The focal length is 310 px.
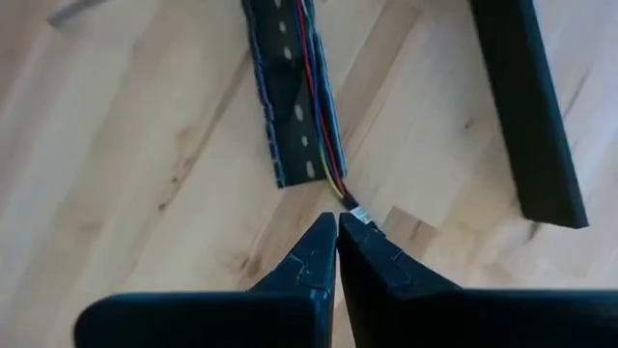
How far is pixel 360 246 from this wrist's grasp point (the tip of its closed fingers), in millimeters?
31

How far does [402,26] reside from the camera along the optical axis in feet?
0.875

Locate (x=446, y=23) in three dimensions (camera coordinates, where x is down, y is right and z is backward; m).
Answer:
(-0.129, 0.117, -0.265)

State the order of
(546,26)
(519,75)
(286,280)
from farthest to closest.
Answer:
(546,26) → (519,75) → (286,280)

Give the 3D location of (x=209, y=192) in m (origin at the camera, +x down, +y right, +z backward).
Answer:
(0.016, -0.088, -0.277)

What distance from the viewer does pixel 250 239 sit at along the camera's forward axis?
0.275 meters

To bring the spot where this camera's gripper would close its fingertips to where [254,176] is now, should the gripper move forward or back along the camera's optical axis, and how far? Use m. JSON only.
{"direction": "forward", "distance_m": 0.165}

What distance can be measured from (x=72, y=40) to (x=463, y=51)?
1.138 feet

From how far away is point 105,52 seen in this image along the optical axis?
28.0 cm

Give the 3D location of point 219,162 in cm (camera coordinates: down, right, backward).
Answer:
(-1.1, -7.9, -27.6)

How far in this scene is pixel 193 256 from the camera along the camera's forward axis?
0.278 meters

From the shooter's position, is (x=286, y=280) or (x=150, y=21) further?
(x=150, y=21)

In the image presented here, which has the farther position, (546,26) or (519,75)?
(546,26)

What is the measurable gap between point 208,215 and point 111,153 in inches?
4.12

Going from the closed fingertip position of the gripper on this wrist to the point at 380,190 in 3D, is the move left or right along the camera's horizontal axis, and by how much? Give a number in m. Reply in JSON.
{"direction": "right", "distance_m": 0.051}

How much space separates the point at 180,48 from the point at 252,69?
68 millimetres

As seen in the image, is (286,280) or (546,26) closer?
(286,280)

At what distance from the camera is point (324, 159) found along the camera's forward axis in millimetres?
269

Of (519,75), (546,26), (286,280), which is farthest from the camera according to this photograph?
(546,26)

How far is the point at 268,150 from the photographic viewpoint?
274 millimetres

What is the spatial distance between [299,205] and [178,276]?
0.417ft

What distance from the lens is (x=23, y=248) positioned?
0.285m

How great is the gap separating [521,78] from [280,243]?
0.231 metres

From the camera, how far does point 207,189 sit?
0.908 ft

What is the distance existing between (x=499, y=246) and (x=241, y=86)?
0.857 ft

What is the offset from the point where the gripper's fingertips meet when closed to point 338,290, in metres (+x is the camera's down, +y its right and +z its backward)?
(0.081, 0.015, -0.161)

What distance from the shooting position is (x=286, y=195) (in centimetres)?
27.3
